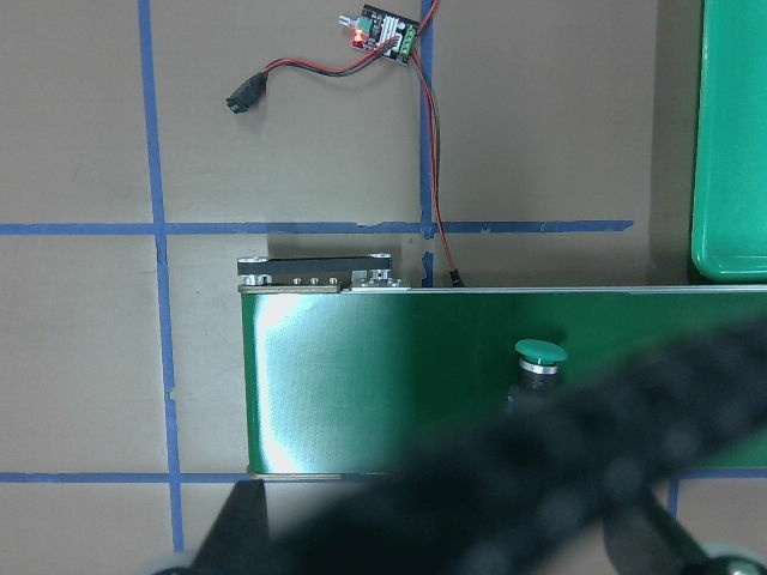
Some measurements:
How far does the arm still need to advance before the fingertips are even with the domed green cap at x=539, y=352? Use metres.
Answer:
0.261
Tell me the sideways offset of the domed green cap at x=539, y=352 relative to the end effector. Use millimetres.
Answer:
right 101
